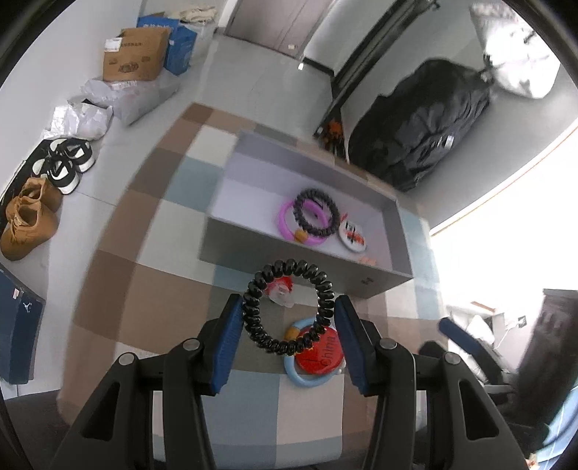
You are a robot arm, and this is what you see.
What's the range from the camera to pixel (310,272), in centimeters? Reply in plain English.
Measured from the camera, pixel (310,272) is 11.7 centimeters away.
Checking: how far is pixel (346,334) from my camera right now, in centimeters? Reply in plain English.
Looking through the camera, pixel (346,334) is about 9.0 centimeters away.
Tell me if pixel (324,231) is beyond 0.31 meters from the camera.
no
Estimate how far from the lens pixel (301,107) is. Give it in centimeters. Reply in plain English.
Pixel (301,107) has a depth from the camera of 124.7 centimeters.
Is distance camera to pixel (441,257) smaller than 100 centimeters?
yes
